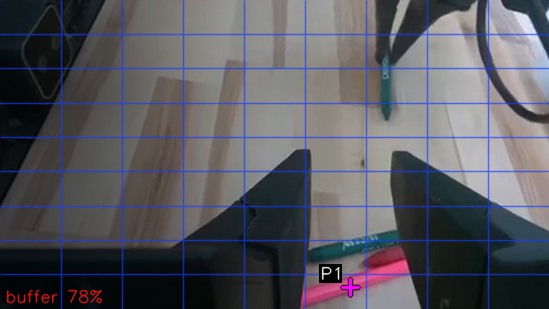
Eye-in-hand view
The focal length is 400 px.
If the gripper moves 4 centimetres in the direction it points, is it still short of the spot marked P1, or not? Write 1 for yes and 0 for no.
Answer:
1
